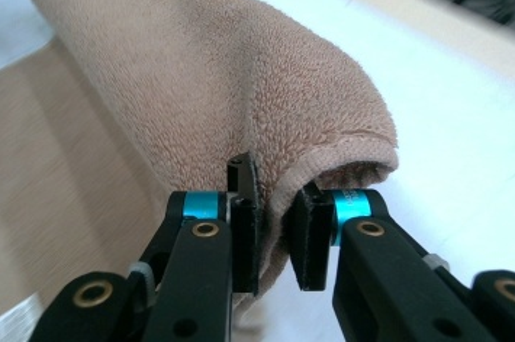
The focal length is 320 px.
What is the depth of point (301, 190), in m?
0.086
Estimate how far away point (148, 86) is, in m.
0.168
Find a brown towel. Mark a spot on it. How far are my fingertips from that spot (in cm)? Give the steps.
Where the fingertips would meet: pixel (259, 186), depth ≈ 11.2 cm
Brown towel: pixel (221, 83), depth ≈ 15.7 cm
Forward = object depth − fingertip depth = 15.7 − 11.2 = 4.5 cm
Right of the fingertips ≈ -1.5 cm
Down from the fingertips ≈ -4.9 cm
Distance = √(forward² + right² + down²) = √(4.5² + (-1.5)² + (-4.9)²) = 6.8 cm
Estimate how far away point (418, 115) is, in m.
0.232
